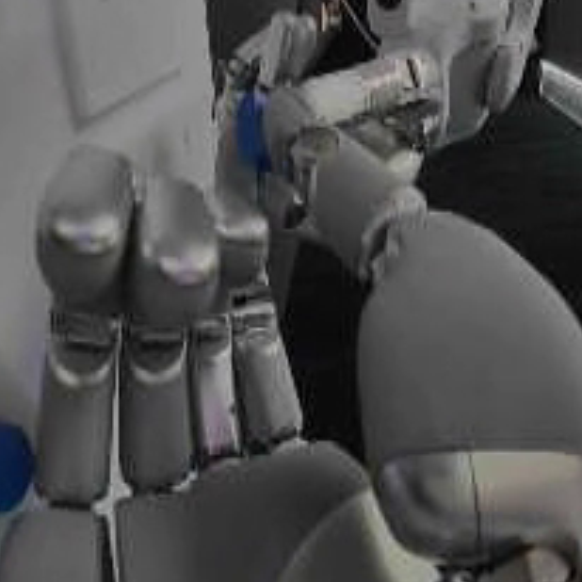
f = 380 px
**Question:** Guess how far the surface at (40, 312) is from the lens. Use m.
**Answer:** 0.128 m

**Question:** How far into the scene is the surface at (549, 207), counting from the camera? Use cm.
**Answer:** 147.9 cm

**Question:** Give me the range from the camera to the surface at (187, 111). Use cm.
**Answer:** 24.3 cm

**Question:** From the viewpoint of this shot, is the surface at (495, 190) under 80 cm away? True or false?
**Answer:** false

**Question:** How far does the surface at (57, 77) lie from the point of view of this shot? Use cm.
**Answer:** 12.6 cm

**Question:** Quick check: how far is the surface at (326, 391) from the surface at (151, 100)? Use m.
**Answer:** 0.826 m

